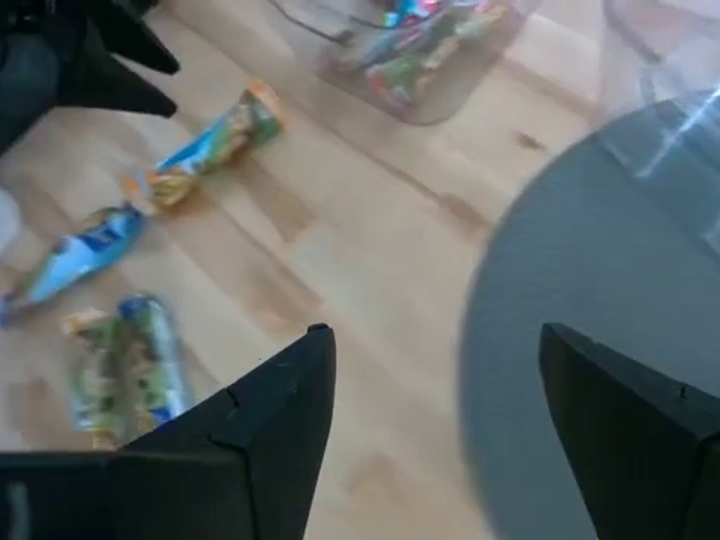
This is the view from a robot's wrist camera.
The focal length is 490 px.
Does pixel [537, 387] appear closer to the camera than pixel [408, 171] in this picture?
Yep.
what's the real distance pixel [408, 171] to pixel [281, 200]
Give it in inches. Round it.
Approx. 4 inches.
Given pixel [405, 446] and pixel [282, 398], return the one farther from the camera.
Pixel [405, 446].
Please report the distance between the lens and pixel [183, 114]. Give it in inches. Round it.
Approx. 17 inches.
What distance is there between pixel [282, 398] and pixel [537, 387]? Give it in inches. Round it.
Approx. 9 inches.
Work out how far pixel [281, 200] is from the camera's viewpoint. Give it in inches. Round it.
Approx. 15 inches.
